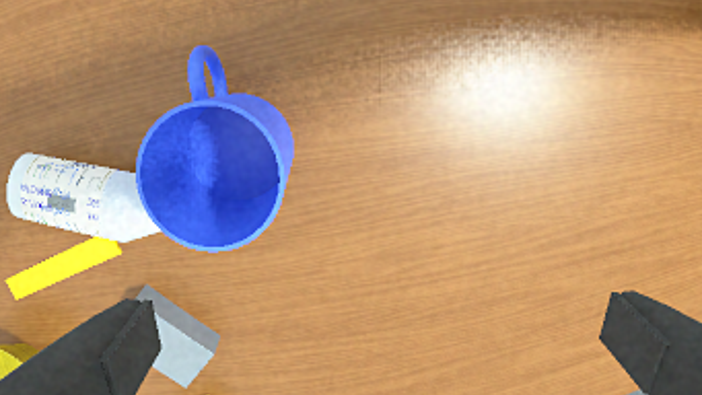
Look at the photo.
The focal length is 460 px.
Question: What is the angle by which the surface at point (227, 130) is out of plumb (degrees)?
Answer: 90 degrees

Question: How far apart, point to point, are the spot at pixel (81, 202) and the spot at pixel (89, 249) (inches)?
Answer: 3.4 inches

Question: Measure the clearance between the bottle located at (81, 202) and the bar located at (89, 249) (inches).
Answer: 0.6 inches

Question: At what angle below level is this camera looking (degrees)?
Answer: 75 degrees

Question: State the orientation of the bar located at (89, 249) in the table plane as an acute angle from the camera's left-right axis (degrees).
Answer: 22 degrees

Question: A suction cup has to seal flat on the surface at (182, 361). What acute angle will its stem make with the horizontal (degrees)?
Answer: 90 degrees

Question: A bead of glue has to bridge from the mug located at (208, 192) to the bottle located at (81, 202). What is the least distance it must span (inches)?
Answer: 0.3 inches

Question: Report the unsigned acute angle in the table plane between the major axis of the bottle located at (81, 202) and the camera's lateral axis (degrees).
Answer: 12 degrees

